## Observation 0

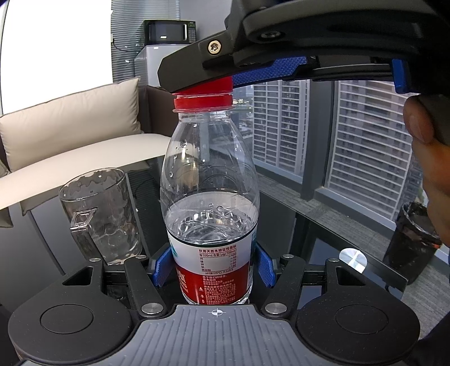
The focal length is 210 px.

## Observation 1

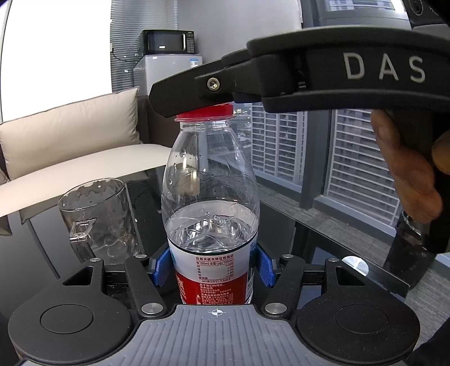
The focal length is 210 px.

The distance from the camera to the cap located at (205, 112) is 10.0 cm.
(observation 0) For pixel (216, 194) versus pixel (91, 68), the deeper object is pixel (91, 68).
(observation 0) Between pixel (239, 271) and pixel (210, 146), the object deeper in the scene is pixel (239, 271).
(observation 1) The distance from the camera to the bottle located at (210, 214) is 11.0 cm.
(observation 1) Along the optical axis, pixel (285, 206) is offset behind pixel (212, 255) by 112.1 cm.
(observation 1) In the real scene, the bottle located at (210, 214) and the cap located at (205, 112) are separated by 5.2 cm, point to point.
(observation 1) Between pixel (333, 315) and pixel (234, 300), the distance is 8.4 cm.
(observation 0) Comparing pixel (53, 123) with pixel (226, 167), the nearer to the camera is pixel (226, 167).
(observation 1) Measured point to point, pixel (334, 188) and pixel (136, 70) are 165.2 cm apart.
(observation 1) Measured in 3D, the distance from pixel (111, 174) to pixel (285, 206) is 97.1 cm.
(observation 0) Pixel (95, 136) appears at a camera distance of 103.3 cm.
